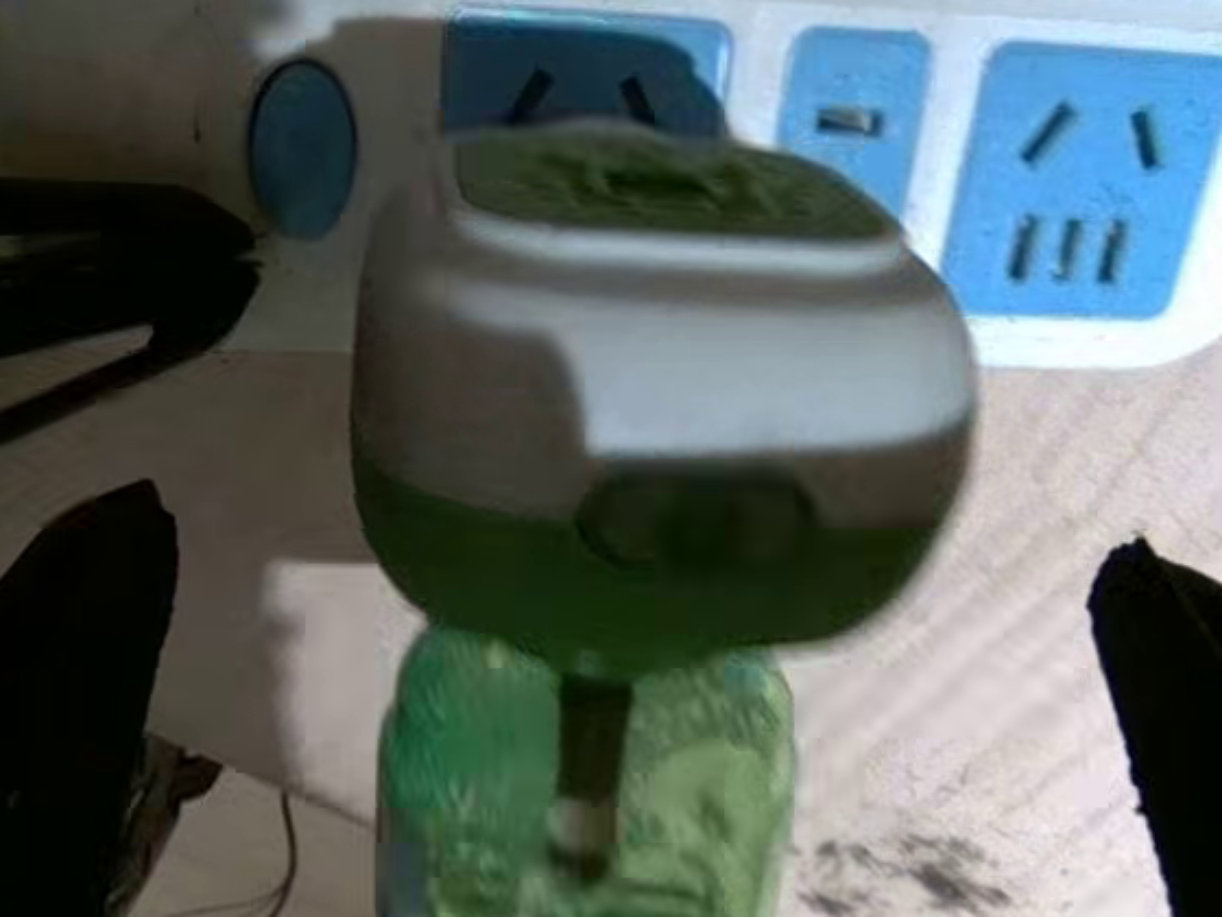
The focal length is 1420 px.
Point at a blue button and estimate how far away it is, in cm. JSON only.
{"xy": [306, 132], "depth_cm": 16.8}
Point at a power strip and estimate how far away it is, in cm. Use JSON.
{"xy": [247, 33], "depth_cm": 16.2}
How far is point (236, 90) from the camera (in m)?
0.165
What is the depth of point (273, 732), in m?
0.251
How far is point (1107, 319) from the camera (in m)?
0.197
